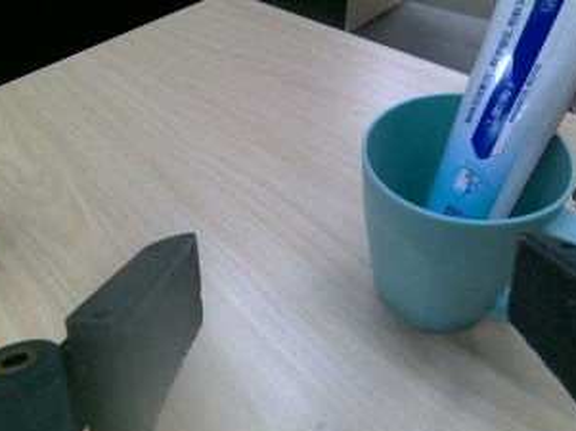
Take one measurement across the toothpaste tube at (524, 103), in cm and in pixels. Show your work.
Real size ≈ 4.0 cm
Endpoints: (472, 74), (558, 122)
Size in pixels = sqrt((558 - 472)^2 + (122 - 74)^2) = 98 px
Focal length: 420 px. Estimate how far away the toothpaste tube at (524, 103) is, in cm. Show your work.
Depth = focal length * real size / size in pixels = 420 * 4.0 / 98 = 17.1 cm
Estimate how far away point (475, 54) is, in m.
1.680
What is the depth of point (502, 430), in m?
0.196
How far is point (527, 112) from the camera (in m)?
0.164
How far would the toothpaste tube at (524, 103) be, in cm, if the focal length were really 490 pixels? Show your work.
Depth = focal length * real size / size in pixels = 490 * 4.0 / 98 = 20.0 cm
